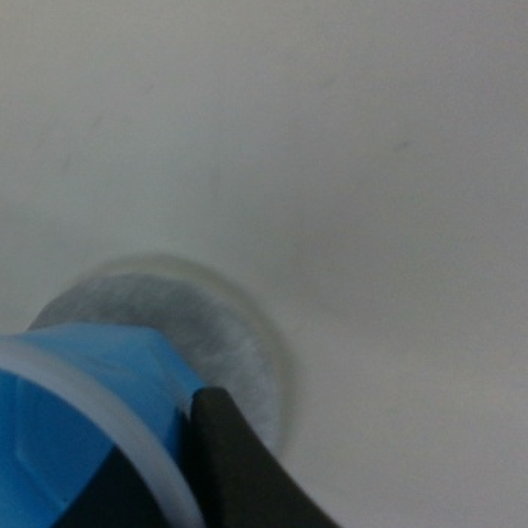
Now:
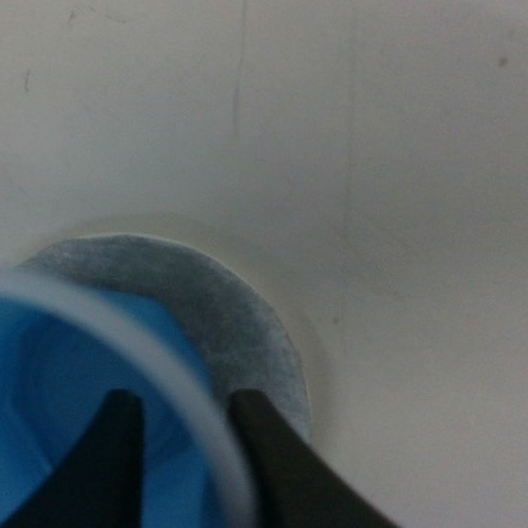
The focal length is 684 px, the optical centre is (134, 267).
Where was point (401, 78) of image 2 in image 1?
[333, 155]
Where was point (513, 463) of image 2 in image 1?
[429, 435]
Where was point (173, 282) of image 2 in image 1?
[174, 305]
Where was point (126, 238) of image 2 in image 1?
[139, 274]
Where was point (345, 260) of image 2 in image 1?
[298, 286]
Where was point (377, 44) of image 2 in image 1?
[315, 132]
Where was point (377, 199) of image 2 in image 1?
[319, 242]
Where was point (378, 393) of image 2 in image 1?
[327, 385]
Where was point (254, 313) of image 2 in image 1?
[232, 326]
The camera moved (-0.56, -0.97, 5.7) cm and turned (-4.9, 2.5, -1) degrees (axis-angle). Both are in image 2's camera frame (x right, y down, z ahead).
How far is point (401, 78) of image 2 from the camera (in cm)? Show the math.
In image 1: (333, 155)
Lens distortion: small
With the camera's turn undone = (333, 155) rotated by (4.9, -2.5, 1) degrees = (307, 99)
Shift in x = 307 - 401 = -94 px
Pixels from centre = 307 - 134 = 173 px
Depth = (focal length × move right - pixels from centre × move ahead) / shift = (684 × (-0.56) - 173 × 5.7) / (-94) = (-383.04 - 986.1) / (-94) = -1369.14 / (-94) = 14.6 cm
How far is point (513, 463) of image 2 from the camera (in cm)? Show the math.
In image 1: (429, 435)
Lens distortion: small
With the camera's turn undone = (429, 435) rotated by (4.9, -2.5, 1) degrees = (387, 376)
Shift in x = 387 - 513 = -126 px
Pixels from centre = 387 - 134 = 253 px
Depth = (focal length × move right - pixels from centre × move ahead) / shift = (684 × (-0.56) - 253 × 5.7) / (-126) = (-383.04 - 1442.1) / (-126) = -1825.14 / (-126) = 14.5 cm
